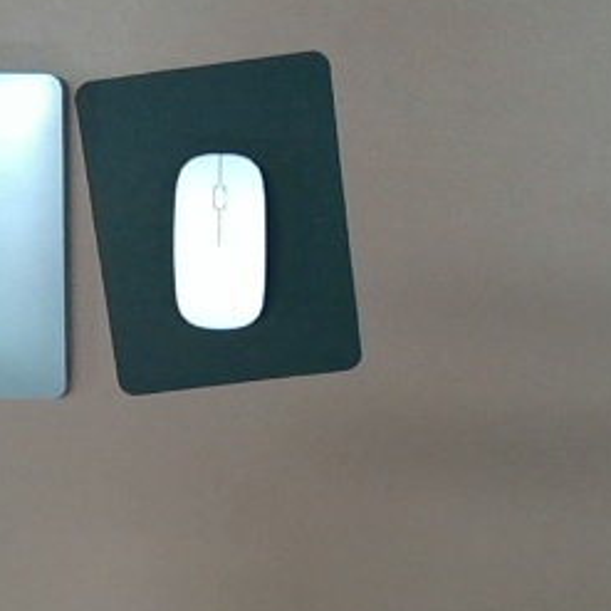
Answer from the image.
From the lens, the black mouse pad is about 62.2 centimetres away.
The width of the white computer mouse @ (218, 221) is 5.8 centimetres.
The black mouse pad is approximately 16.3 centimetres in width.
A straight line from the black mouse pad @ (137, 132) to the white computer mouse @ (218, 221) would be 8.1 centimetres long.
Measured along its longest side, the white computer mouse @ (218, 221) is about 11.2 centimetres.
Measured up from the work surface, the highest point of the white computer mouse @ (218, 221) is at 2.3 centimetres.
